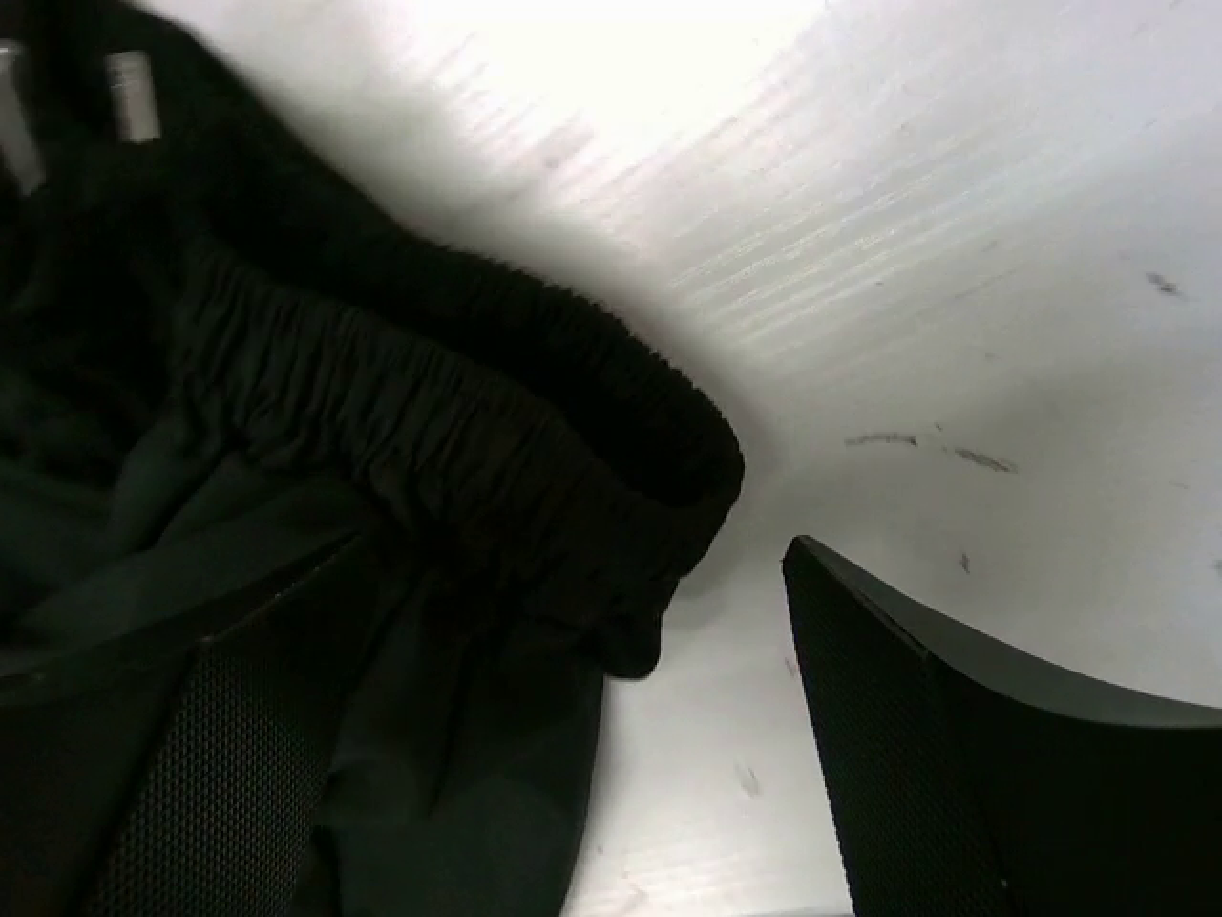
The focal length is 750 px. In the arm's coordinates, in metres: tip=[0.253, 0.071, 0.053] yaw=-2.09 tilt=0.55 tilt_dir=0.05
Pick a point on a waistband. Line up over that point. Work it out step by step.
Waistband: pixel (459, 402)
Going straight down, the gripper lands at: (594, 533)
Gap right in the image ≈ -0.029 m
Gap up in the image ≈ 0.026 m
Image right, in the arm's axes = (cos(yaw), sin(yaw)) = (cos(-2.09), sin(-2.09)) = (-0.496, -0.868)
Image up, in the arm's axes = (-sin(yaw), cos(yaw)) = (0.868, -0.496)
Move = gap right · image right + gap up · image up = -0.029 · (-0.496, -0.868) + 0.026 · (0.868, -0.496) = (0.037, 0.012) m
Goal = tip + move = (0.253, 0.071) + (0.037, 0.012) = (0.290, 0.083) m
Length of the move = √(0.037² + 0.012²) = 0.039 m
Lined up before the move (within 0.02 m)? 0.039 ≥ 0.02, so no
